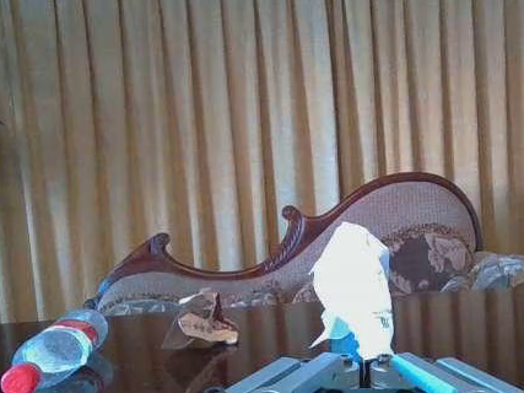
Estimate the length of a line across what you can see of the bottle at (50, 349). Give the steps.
Physical size ≈ 6.0 cm
Edges: (39, 333), (68, 376)
Size in the image = √((68 − 39)² + (376 − 333)²) = 52 px
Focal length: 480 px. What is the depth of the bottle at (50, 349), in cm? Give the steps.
Distance = focal length × physical size ÷ size in the image = 480 × 6.0 ÷ 52 = 55.4 cm
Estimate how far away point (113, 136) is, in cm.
253.7
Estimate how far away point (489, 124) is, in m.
2.643
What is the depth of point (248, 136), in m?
2.562
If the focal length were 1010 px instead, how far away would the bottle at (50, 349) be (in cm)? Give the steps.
Distance = focal length × physical size ÷ size in the image = 1010 × 6.0 ÷ 52 = 116.5 cm
